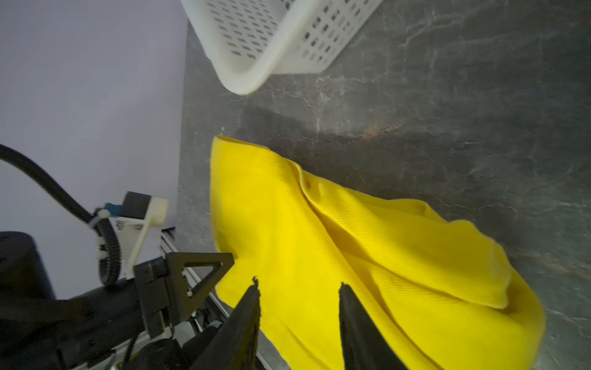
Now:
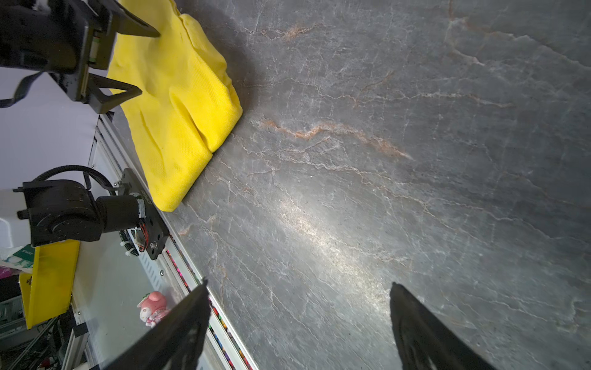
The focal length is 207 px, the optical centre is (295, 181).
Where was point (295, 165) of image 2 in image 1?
hidden
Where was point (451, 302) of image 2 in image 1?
out of view
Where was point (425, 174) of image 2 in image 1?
out of view
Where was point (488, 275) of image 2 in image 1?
out of view
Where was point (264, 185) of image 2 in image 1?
hidden
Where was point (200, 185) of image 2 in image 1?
hidden
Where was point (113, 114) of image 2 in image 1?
[172, 233]
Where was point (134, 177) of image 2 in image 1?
[208, 301]
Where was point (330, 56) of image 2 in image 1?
[445, 154]
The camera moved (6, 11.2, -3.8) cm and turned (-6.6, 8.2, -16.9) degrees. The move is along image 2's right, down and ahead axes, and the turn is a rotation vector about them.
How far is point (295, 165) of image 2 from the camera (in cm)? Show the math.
Match in image 1: hidden, so can't triangulate
Depth ≈ 23.4 cm
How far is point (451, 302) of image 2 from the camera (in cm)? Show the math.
Match in image 1: out of view, so can't triangulate
Depth ≈ 16.3 cm
